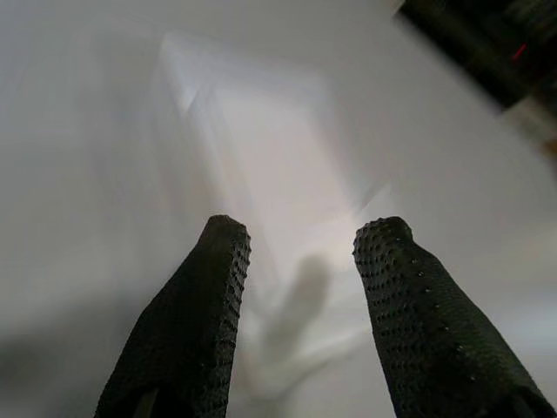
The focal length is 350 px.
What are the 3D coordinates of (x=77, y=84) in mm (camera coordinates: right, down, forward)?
(-83, -51, 148)

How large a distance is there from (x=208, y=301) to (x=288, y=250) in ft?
0.325

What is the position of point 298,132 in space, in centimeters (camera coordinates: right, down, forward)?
(1.4, -4.4, 21.2)

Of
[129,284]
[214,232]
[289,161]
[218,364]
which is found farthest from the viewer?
[289,161]

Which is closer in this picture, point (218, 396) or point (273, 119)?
point (218, 396)

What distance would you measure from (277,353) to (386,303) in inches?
2.86

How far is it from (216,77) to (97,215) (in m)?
0.103

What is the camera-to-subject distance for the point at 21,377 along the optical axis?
9.5 cm

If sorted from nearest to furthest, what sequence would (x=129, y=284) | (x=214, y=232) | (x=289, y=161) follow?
(x=214, y=232)
(x=129, y=284)
(x=289, y=161)

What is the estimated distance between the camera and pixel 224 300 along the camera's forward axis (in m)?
0.068

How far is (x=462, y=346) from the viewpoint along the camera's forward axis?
5.8 cm

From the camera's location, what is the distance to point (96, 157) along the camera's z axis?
0.451ft

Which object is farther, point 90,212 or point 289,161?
point 289,161

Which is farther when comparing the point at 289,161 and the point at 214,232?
the point at 289,161

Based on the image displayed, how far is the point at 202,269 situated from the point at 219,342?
1.6 centimetres

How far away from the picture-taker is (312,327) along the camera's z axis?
0.150 meters

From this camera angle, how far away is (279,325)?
0.469 ft

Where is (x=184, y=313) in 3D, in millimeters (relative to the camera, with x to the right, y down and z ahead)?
(-16, 20, 63)

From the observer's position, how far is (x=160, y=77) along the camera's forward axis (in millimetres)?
171

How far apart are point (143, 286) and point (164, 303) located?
0.213 feet

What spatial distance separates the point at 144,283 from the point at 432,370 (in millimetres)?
98

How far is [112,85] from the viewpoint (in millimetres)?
157

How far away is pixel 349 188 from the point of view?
0.214m
